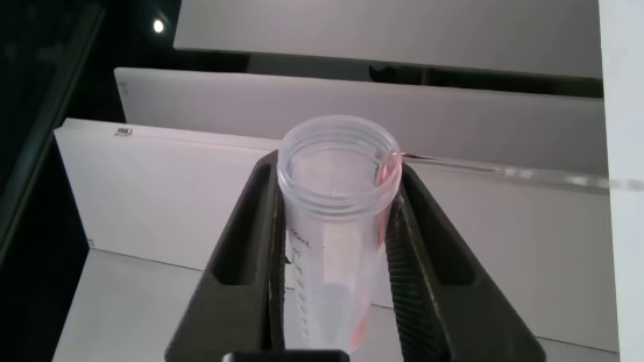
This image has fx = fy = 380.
How much distance lies between the point at (150, 155) and the tube at (337, 241), point to point? I need it in inches. Number only.
Answer: 37.8
I'd like the distance from the camera to the tube at (337, 241). I need it in inches. Number only.
Answer: 4.2
Estimate how far from the lens the point at (100, 318) is. I need it in inches. Number only.
Answer: 43.3
From this vantage point, how far off is the point at (5, 272)? I need it in inches. Number only.
Answer: 107.3
Depth estimate for the point at (604, 97), please. I need it in inches. Number only.
Answer: 13.6
